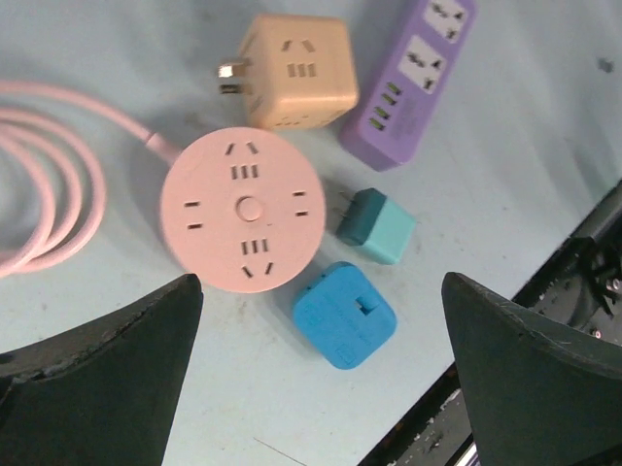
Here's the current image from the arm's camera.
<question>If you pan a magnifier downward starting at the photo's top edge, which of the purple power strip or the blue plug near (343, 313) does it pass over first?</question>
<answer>the purple power strip</answer>
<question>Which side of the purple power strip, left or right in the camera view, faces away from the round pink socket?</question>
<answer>right</answer>
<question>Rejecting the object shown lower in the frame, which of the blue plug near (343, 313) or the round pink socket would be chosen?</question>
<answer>the round pink socket</answer>
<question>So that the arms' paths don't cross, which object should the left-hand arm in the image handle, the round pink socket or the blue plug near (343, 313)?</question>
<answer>the round pink socket</answer>
